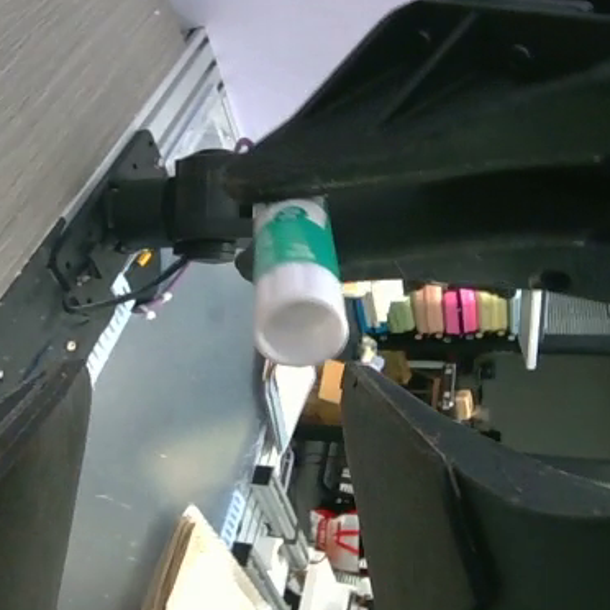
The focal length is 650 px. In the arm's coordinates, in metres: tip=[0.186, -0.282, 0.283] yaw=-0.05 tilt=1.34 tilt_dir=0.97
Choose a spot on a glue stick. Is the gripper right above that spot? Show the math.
Glue stick: at (300, 314)
Where the gripper would land: (213, 362)
Offset right in the image ≈ -0.012 m (as if seen from straight overhead; perspective puts the point's pixel right of the landing spot)
Offset up in the image ≈ 0.009 m
Image right, in the arm's axes = (cos(yaw), sin(yaw)) = (cos(-0.05), sin(-0.05)) = (0.999, -0.050)
Image up, in the arm's axes = (-sin(yaw), cos(yaw)) = (0.050, 0.999)
Move = offset right × image right + offset up × image up = -0.012 × (0.999, -0.050) + 0.009 × (0.050, 0.999) = (-0.012, 0.010) m
New position = tip + move = (0.186, -0.282) + (-0.012, 0.010) = (0.174, -0.272) m
Distance to move = √((-0.012)² + 0.010²) = 0.016 m
Lined up (within 0.02 m)? 0.016 < 0.02, so yes
